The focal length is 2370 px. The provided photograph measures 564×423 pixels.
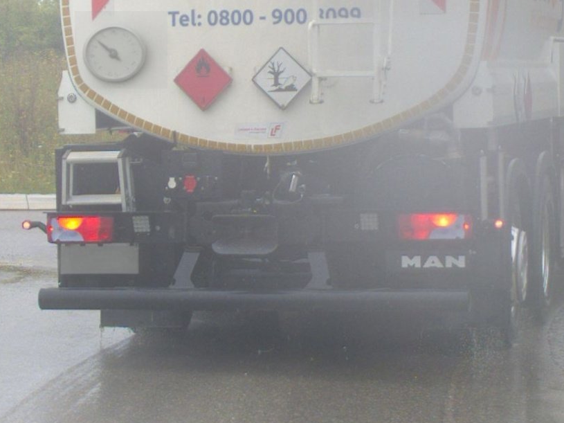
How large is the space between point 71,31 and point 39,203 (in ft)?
3.12

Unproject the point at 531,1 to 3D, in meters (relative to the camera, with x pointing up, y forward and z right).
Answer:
(1.09, 12.46, 1.31)

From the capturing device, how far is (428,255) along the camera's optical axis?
487 inches

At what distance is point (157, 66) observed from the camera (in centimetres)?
1291

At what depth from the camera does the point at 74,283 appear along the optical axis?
506 inches

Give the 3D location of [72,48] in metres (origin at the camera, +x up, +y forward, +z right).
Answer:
(0.90, 13.12, -1.16)

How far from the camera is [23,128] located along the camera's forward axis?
505 inches

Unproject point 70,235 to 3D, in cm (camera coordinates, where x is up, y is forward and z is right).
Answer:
(-13, 1285, -115)

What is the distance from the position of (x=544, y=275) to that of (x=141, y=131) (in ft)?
7.69

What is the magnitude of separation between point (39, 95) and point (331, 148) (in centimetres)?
163

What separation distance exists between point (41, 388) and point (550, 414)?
2704 mm

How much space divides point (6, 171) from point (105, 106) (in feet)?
2.12

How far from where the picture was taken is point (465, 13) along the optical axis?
12556 mm

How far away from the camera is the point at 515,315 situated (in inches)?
494

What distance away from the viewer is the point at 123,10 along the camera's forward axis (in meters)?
13.1

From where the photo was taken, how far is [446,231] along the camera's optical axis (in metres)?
12.3

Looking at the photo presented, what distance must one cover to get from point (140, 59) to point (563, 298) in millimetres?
2624

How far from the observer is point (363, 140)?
12.7 metres
